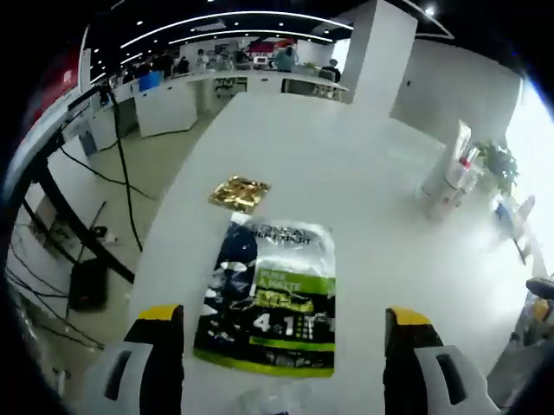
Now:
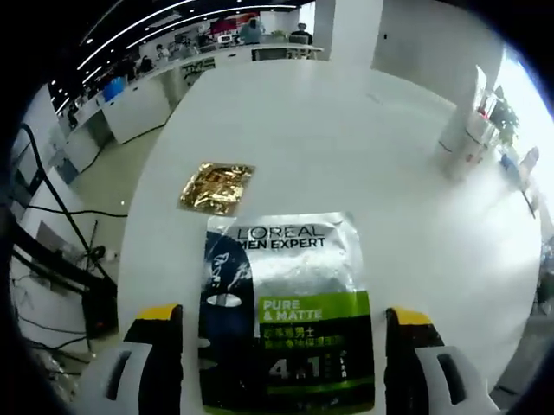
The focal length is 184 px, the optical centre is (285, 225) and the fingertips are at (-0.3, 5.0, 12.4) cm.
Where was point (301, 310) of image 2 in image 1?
[286, 281]
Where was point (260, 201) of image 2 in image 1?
[272, 209]
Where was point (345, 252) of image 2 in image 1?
[323, 251]
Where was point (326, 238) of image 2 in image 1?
[312, 239]
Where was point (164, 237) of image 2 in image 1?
[193, 218]
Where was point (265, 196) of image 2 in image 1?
[276, 206]
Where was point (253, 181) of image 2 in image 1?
[268, 195]
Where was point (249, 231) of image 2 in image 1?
[260, 226]
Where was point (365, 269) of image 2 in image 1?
[337, 266]
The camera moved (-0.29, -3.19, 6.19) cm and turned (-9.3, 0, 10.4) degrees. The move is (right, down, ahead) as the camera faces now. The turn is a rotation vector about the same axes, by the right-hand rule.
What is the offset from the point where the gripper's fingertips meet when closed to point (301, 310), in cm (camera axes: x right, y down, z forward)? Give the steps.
Match in image 1: (286, 281)
Lens distortion: too large to triangulate
Depth by eye: about 11.4 cm
Right of the camera: about 1.0 cm
Down from the camera: about 5.7 cm
From the fingertips = (right, down, depth) - fingertips = (1.0, 5.7, 11.4) - (-0.3, 5.0, 12.4) = (1.3, 0.7, -1.0) cm
Between the fingers? yes
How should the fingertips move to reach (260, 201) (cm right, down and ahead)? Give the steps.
Match in image 1: (272, 209)
Lens distortion: small
With the camera's turn undone = (272, 209) rotated by (9.3, 0, -10.4) degrees = (266, 181)
Disparity in y = 181 - 201 = -20 px
Pixels from centre = 181 - 225 = -44 px
Depth = (focal length * move down - pixels from centre * move ahead) / disparity = (184 * (-3.19) - (-44) * 6.19) / (-20) = (-586.96 - (-272.36)) / (-20) = -314.6 / (-20) = 15.7 cm
Right of the camera = (x - centre x) * depth / focal length = (260 - 285) * 15.7 / 184 = -2.1 cm
Down from the camera = (y - centre y) * depth / focal length = (201 - 225) * 15.7 / 184 = -2.0 cm
From the fingertips = (right, down, depth) - fingertips = (-2.1, -2.0, 15.7) - (-0.3, 5.0, 12.4) = (-1.8, -7.0, 3.3) cm
Between the fingers? no
